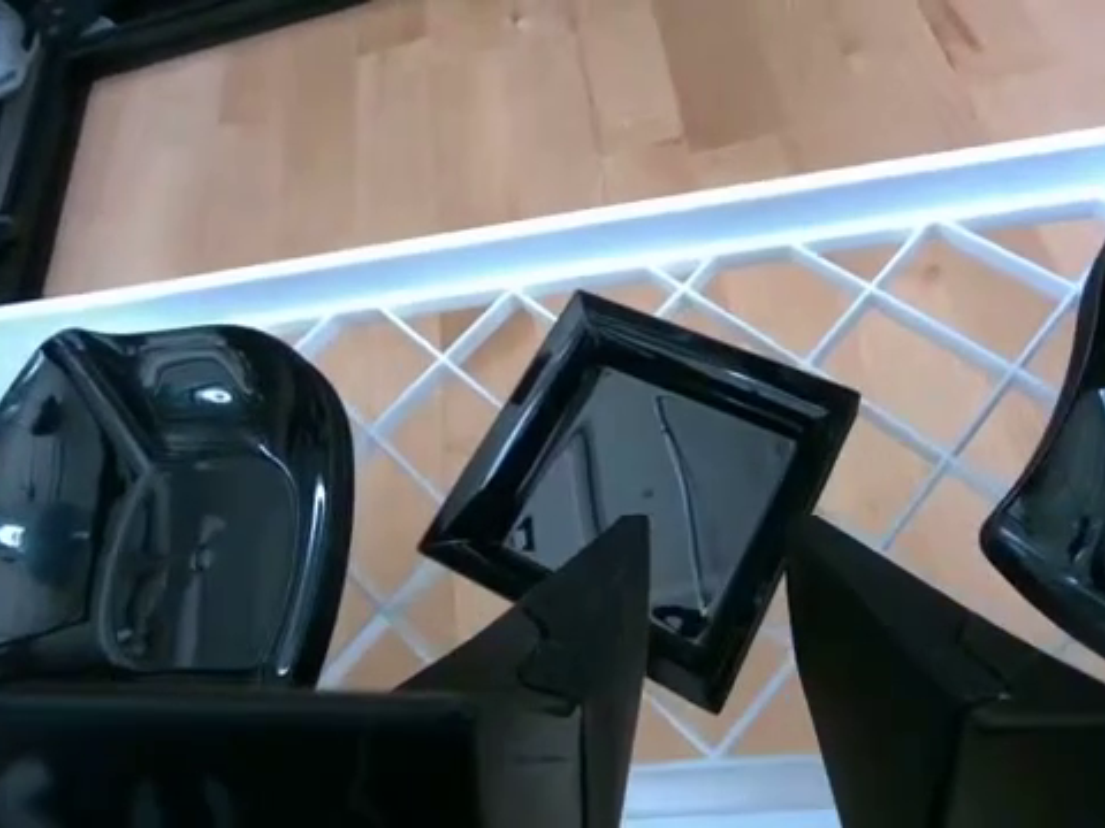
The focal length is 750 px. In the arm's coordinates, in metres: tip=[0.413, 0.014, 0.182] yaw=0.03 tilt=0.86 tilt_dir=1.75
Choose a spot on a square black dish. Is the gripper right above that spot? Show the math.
Square black dish: at (661, 426)
Going straight down, the gripper lands at: (724, 603)
Gap right in the picture: about -0.011 m
Gap up in the picture: about 0.036 m
Picture right, in the arm's axes = (cos(yaw), sin(yaw)) = (cos(0.03), sin(0.03)) = (1.000, 0.030)
Picture up, in the arm's axes = (-sin(yaw), cos(yaw)) = (-0.030, 1.000)
Move = gap right * picture right + gap up * picture up = -0.011 * (1.000, 0.030) + 0.036 * (-0.030, 1.000) = (-0.012, 0.036) m
Target = tip + move = (0.413, 0.014) + (-0.012, 0.036) = (0.401, 0.050) m
Distance to move = sqrt((-0.012)^2 + 0.036^2) = 0.038 m
Lined up (within 0.02 m)? 0.038 >= 0.02, so no
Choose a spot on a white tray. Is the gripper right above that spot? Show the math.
White tray: at (1060, 175)
Going straight down, the gripper lands at: (724, 603)
Gap right in the picture: about 0.083 m
Gap up in the picture: about 0.096 m
Picture right, in the arm's axes = (cos(yaw), sin(yaw)) = (cos(0.03), sin(0.03)) = (1.000, 0.030)
Picture up, in the arm's axes = (-sin(yaw), cos(yaw)) = (-0.030, 1.000)
Move = gap right * picture right + gap up * picture up = 0.083 * (1.000, 0.030) + 0.096 * (-0.030, 1.000) = (0.080, 0.098) m
Target = tip + move = (0.413, 0.014) + (0.080, 0.098) = (0.493, 0.112) m
Distance to move = sqrt(0.080^2 + 0.098^2) = 0.127 m
Lined up (within 0.02 m)? 0.127 >= 0.02, so no
